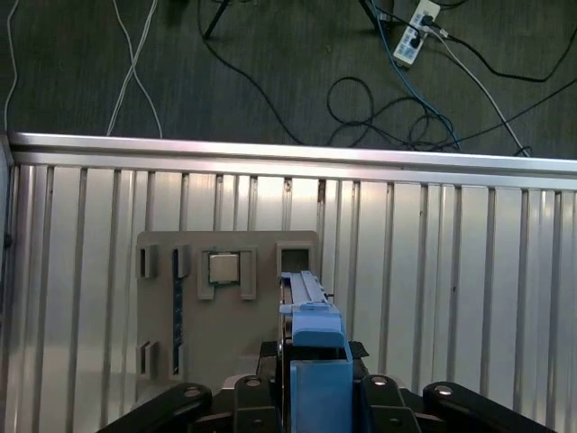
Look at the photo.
Along the camera's viewing axis, the spot at pixel (x=151, y=252) is 39 centimetres out.
The distance between the lens and the spot at pixel (x=562, y=83) is 128 centimetres.
Behind the spot at pixel (x=24, y=183), at a greater camera distance, sits the spot at pixel (x=204, y=52), by 86 centimetres.
The spot at pixel (x=204, y=52) and the spot at pixel (x=452, y=114) sit about 91 centimetres from each other.
From where the picture was taken, the spot at pixel (x=549, y=379) is about 42 centimetres away.
Between the spot at pixel (x=562, y=83) and the spot at pixel (x=549, y=379), the distance is 130 centimetres.
